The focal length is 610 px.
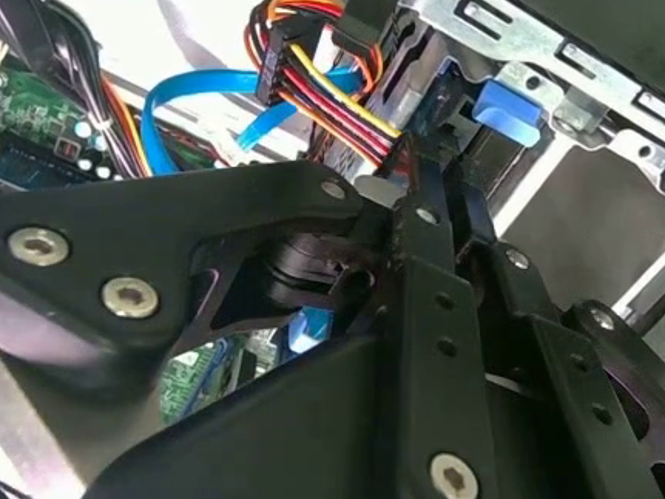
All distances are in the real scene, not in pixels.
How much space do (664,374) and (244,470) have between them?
0.082 metres

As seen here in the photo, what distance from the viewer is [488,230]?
138mm

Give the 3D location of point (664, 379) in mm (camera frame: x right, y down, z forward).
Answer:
(60, 24, 107)

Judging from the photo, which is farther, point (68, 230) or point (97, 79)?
point (97, 79)

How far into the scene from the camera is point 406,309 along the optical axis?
0.287ft

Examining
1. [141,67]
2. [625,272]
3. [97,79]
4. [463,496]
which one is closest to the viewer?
[463,496]

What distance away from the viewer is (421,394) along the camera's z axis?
74 millimetres

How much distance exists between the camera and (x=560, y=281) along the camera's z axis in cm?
22.1

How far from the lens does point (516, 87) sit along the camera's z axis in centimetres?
14.0

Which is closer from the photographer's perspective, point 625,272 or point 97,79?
point 625,272

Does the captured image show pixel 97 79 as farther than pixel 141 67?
No

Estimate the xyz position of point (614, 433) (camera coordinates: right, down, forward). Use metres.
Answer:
(0.039, 0.025, 0.082)

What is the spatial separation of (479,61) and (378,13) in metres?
0.034

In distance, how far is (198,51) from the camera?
302mm

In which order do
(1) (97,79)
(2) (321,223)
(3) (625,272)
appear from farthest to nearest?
(1) (97,79), (3) (625,272), (2) (321,223)

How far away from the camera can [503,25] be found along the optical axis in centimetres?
12.3

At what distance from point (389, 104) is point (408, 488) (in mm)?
126

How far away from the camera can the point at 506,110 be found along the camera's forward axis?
0.458 feet

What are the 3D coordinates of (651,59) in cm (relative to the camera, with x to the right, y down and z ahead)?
(6.7, -4.0, 12.0)

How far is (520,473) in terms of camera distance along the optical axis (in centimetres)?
8.0

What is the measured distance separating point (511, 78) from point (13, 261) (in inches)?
4.35

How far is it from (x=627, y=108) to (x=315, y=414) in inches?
4.05

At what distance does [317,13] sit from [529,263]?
91 mm
